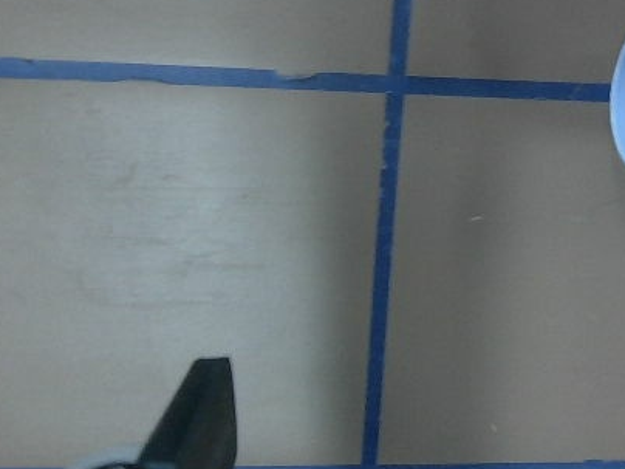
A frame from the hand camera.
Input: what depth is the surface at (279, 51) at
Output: 0.380 metres
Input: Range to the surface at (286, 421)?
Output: 0.447 metres
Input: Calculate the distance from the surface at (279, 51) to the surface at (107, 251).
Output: 0.146 metres
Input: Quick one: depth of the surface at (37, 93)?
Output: 0.391 metres
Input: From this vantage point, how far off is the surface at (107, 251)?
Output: 0.416 metres
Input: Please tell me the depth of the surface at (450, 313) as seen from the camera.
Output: 0.423 metres
